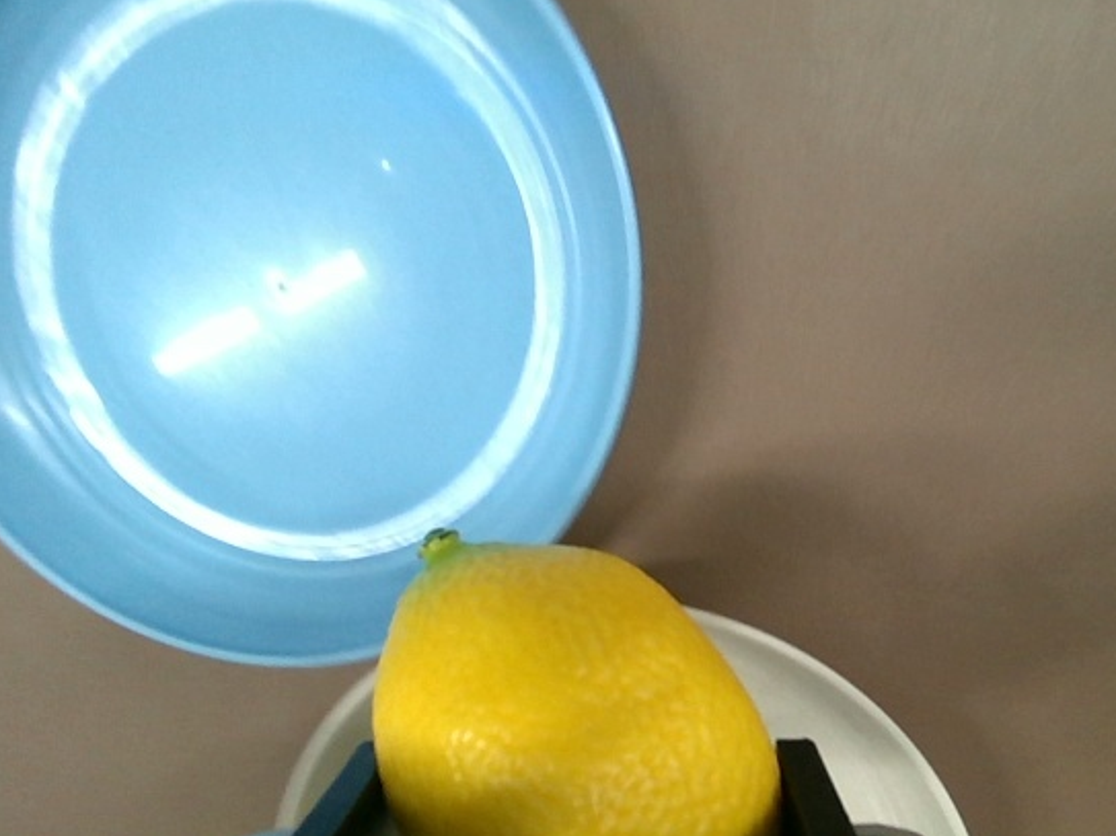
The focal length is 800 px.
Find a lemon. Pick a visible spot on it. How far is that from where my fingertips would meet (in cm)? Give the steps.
Where the fingertips would meet: at (589, 763), depth ~ 16.4 cm
Lemon: at (576, 748), depth ~ 10.9 cm
Forward = object depth - fingertip depth = 10.9 - 16.4 = -5.5 cm
Right of the fingertips ~ 0.2 cm
Down from the fingertips ~ -2.2 cm
Straight-line distance = sqrt(forward**2 + right**2 + down**2) = sqrt((-5.5)**2 + 0.2**2 + (-2.2)**2) = 5.9 cm
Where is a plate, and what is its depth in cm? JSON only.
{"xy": [886, 779], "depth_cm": 18.5}
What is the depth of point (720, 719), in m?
0.119
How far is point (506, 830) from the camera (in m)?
0.108
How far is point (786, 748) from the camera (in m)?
0.145
